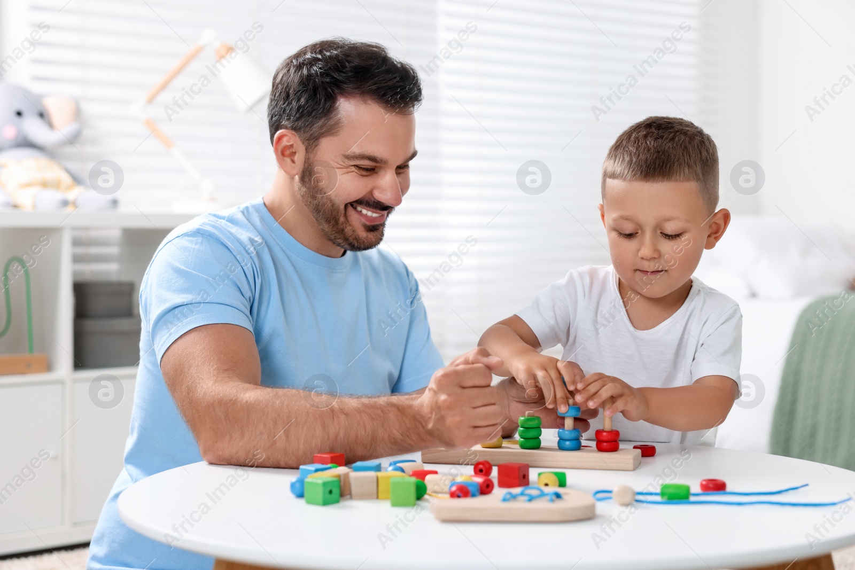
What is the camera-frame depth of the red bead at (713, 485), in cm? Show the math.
Opposite edges: (699, 485), (726, 485)
Actual size across the view: about 2.7 cm
Apparent size = 726 - 699 = 27 px
Focal length: about 790 px
Distance = focal length * actual size / apparent size = 790 * 2.7 / 27 = 79.0 cm
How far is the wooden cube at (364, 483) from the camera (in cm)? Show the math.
Opposite edges: (350, 484), (377, 484)
Actual size across the view: about 2.7 cm
Apparent size = 377 - 350 = 27 px
Distance = focal length * actual size / apparent size = 790 * 2.7 / 27 = 79.0 cm
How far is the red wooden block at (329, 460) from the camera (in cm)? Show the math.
Opposite edges: (313, 456), (345, 460)
Actual size across the view: about 3.5 cm
Apparent size = sqrt((345 - 313)^2 + (460 - 456)^2) = 32 px
Distance = focal length * actual size / apparent size = 790 * 3.5 / 32 = 86.4 cm
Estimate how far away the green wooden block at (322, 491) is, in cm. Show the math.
Opposite edges: (304, 491), (340, 491)
Actual size across the view: about 3.5 cm
Apparent size = 340 - 304 = 36 px
Distance = focal length * actual size / apparent size = 790 * 3.5 / 36 = 76.8 cm
